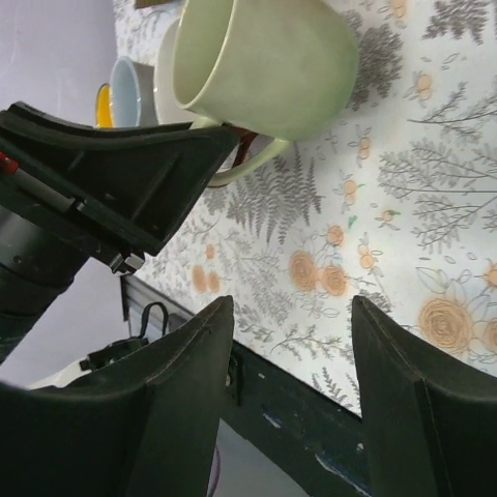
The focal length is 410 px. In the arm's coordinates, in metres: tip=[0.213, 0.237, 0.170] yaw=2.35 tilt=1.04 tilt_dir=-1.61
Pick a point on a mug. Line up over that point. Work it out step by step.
Mug: pixel (264, 66)
Where the gripper would land: (488, 253)
Gap right in the picture ≈ -0.069 m
Gap up in the picture ≈ 0.101 m
Picture right, in the arm's axes = (cos(yaw), sin(yaw)) = (cos(2.35), sin(2.35)) = (-0.703, 0.711)
Picture up, in the arm's axes = (-sin(yaw), cos(yaw)) = (-0.711, -0.703)
Move = gap right × picture right + gap up × picture up = -0.069 × (-0.703, 0.711) + 0.101 × (-0.711, -0.703) = (-0.023, -0.120) m
Target = tip + move = (0.213, 0.237) + (-0.023, -0.120) = (0.190, 0.117) m
Length of the move = √((-0.023)² + (-0.120)²) = 0.122 m
Lined up before moving (within 0.02 m)? 0.122 ≥ 0.02, so no
